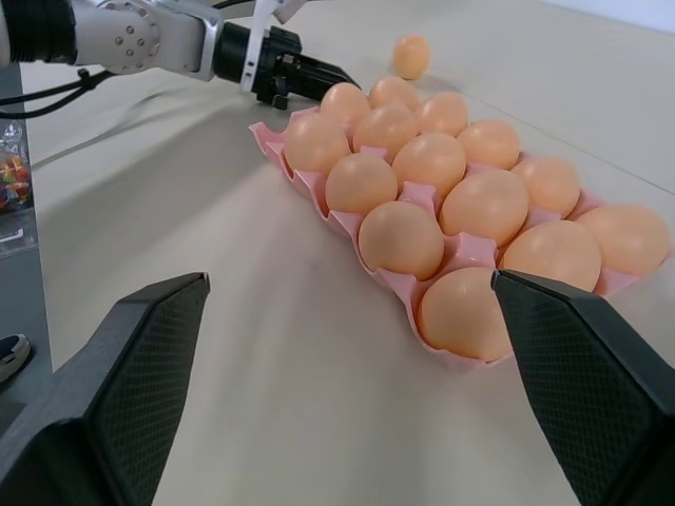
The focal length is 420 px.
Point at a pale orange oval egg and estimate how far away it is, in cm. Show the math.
Location: (399, 234)
Endpoints: (360, 230), (443, 247)
Size in the image = sqrt((443 - 360)^2 + (247 - 230)^2) = 85 px
Physical size ≈ 3.9 cm
Depth = focal length * physical size / size in the image = 420 * 3.9 / 85 = 19.3 cm
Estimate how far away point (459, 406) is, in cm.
17.9
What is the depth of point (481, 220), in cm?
20.3
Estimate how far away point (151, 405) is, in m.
0.069
